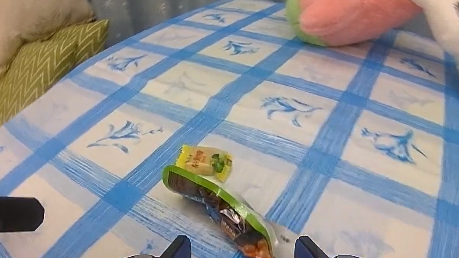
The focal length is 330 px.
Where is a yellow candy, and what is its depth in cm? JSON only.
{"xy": [205, 162], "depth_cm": 25.6}
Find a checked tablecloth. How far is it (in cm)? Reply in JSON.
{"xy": [373, 126], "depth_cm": 29.9}
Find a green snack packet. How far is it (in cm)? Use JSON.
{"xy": [219, 208], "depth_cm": 20.2}
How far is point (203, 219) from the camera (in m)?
0.227
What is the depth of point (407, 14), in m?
0.357
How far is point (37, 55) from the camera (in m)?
0.714
